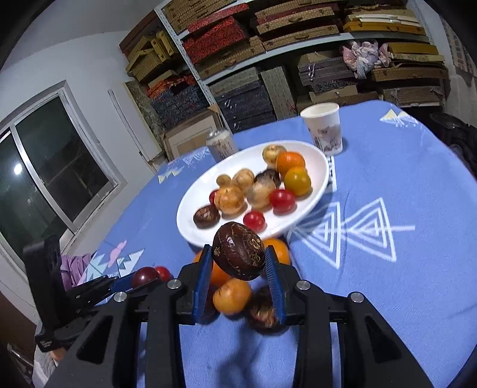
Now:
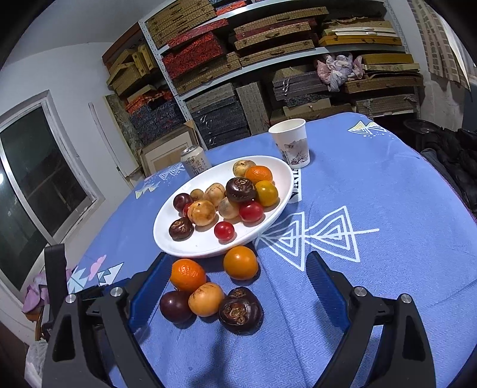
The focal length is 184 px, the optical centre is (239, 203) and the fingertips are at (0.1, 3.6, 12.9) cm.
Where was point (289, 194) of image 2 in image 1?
[326, 182]
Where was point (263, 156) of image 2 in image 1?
[294, 142]
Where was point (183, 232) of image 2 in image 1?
[209, 220]
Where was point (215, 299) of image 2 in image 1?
[243, 297]
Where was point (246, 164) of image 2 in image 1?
[277, 149]
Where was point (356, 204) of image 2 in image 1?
[392, 198]
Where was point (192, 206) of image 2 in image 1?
[220, 193]
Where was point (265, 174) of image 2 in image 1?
[298, 160]
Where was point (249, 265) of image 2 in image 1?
[282, 260]
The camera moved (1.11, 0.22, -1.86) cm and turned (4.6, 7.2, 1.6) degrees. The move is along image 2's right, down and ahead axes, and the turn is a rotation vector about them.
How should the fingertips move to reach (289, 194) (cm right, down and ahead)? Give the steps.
Same point in image 1: (326, 182)
Lens distortion: small
Without the rotation = (326, 182) rotated by (-4.6, -7.2, -1.6) degrees = (298, 196)
Disparity in x = 298 - 289 = 9 px, too small to triangulate
Estimated depth ≈ 23.3 cm
Right of the camera ≈ 6.5 cm
Down from the camera ≈ -1.2 cm
Offset = (right, down, depth) - fingertips = (6.5, -1.2, 23.3) - (0.1, 3.6, 12.9) = (6.4, -4.8, 10.4) cm
Between the fingers? no
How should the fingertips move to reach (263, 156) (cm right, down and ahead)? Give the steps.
Same point in image 1: (294, 142)
Lens distortion: small
Without the rotation = (294, 142) rotated by (-4.6, -7.2, -1.6) degrees = (267, 158)
Disparity in x = 267 - 263 = 4 px, too small to triangulate
Estimated depth ≈ 35.1 cm
Right of the camera ≈ 4.6 cm
Down from the camera ≈ -9.2 cm
Offset = (right, down, depth) - fingertips = (4.6, -9.2, 35.1) - (0.1, 3.6, 12.9) = (4.5, -12.8, 22.2) cm
Between the fingers? no
